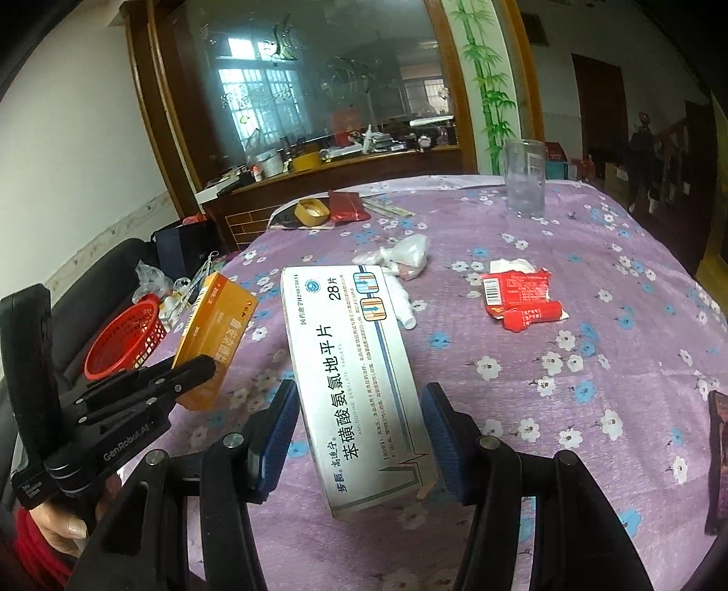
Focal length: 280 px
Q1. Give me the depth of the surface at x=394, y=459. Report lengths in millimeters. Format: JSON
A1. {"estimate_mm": 98}

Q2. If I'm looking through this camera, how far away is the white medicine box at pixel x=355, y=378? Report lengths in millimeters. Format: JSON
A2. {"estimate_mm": 109}

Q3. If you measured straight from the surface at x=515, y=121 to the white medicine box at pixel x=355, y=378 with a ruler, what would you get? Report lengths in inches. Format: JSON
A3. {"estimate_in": 43.8}

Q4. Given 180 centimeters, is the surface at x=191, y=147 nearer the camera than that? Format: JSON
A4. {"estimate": true}

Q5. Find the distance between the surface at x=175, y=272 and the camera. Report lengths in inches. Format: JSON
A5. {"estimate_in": 44.2}

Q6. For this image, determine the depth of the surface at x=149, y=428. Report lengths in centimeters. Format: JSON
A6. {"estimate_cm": 10.3}

